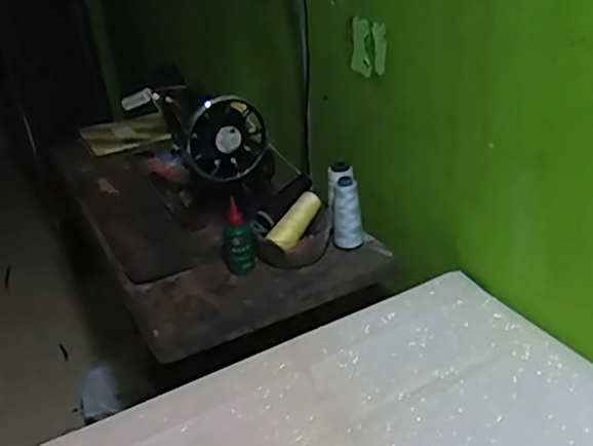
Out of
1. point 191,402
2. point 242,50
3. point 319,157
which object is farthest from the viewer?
point 242,50

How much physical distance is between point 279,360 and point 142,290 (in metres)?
0.285

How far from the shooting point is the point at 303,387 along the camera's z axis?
0.725 metres

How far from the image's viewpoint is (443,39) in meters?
0.803

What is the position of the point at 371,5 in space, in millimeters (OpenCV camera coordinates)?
(107, -308, 901)

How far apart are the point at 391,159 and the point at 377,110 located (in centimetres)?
8.0

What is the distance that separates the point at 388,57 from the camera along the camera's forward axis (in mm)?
900

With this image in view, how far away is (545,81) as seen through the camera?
2.139 feet

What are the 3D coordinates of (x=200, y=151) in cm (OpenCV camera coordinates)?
(-14.3, -10.7, 95.0)

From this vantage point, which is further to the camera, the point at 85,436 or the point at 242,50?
the point at 242,50

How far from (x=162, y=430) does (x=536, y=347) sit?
0.443 metres

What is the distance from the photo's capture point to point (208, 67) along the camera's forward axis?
1209mm

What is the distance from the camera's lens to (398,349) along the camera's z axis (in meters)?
0.763

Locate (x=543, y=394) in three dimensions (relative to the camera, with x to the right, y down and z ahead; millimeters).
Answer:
(269, 186, 692)

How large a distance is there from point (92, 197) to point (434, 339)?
0.699 metres

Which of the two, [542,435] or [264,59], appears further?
[264,59]

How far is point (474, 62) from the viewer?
0.755m

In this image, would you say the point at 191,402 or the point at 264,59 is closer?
the point at 191,402

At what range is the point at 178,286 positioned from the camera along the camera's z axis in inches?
37.01

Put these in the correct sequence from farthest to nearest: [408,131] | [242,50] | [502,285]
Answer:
[242,50] → [408,131] → [502,285]

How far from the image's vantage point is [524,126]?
0.689m

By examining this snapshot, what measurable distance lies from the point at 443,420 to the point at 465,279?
25.2 cm

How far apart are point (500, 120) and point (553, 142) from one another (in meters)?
0.086
